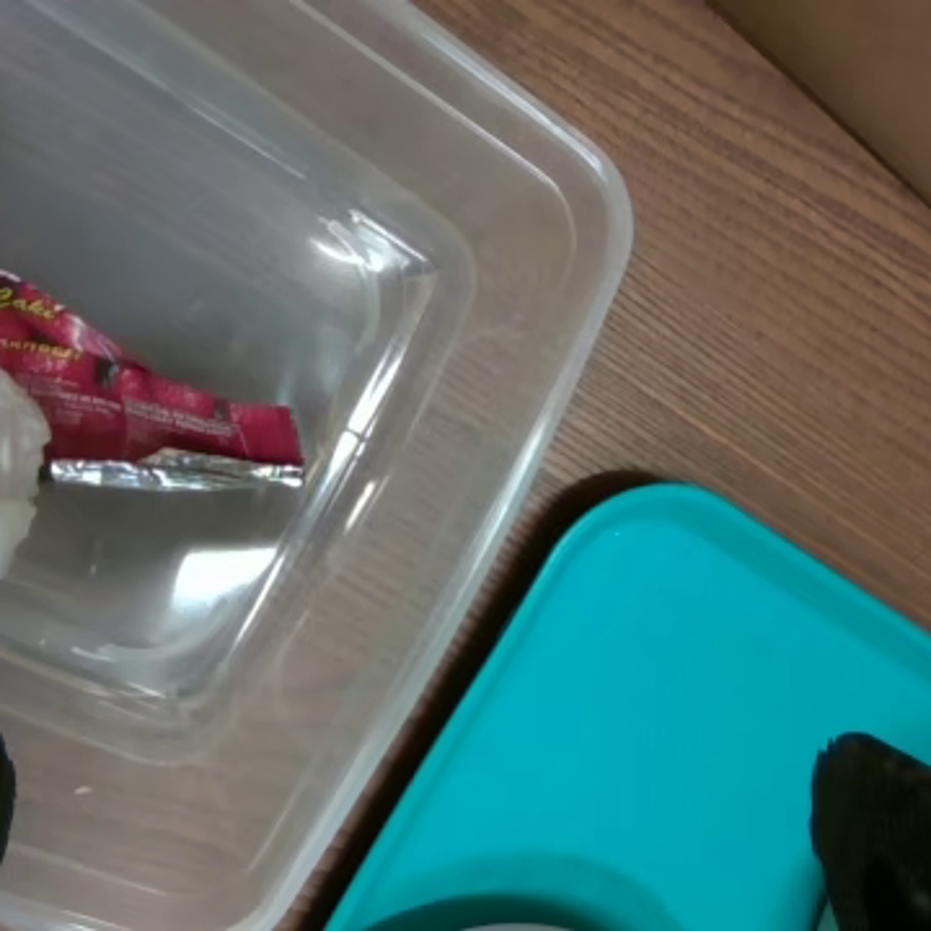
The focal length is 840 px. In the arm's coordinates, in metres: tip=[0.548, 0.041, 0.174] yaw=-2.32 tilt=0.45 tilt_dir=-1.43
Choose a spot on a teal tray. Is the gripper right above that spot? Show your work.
Teal tray: pixel (601, 813)
Going straight down, the gripper lands at: (249, 515)
Offset right in the image ≈ 0.127 m
Offset up in the image ≈ -0.116 m
Image right, in the arm's axes = (cos(yaw), sin(yaw)) = (cos(-2.32), sin(-2.32)) = (-0.681, -0.732)
Image up, in the arm's axes = (-sin(yaw), cos(yaw)) = (0.732, -0.681)
Move = offset right × image right + offset up × image up = 0.127 × (-0.681, -0.732) + (-0.116) × (0.732, -0.681) = (-0.171, -0.014) m
Goal = tip + move = (0.548, 0.041) + (-0.171, -0.014) = (0.377, 0.027) m
Length of the move = √((-0.171)² + (-0.014)²) = 0.172 m
Lined up (within 0.02 m)? 0.172 ≥ 0.02, so no
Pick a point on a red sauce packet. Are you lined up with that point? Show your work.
Red sauce packet: pixel (146, 435)
Going straight down, the gripper lands at: (249, 515)
Offset right in the image ≈ -0.029 m
Offset up in the image ≈ 0.027 m
Image right, in the arm's axes = (cos(yaw), sin(yaw)) = (cos(-2.32), sin(-2.32)) = (-0.681, -0.732)
Image up, in the arm's axes = (-sin(yaw), cos(yaw)) = (0.732, -0.681)
Move = offset right × image right + offset up × image up = -0.029 × (-0.681, -0.732) + 0.027 × (0.732, -0.681) = (0.040, 0.003) m
Goal = tip + move = (0.548, 0.041) + (0.040, 0.003) = (0.588, 0.044) m
Length of the move = √(0.040² + 0.003²) = 0.040 m
Lined up (within 0.02 m)? 0.040 ≥ 0.02, so no
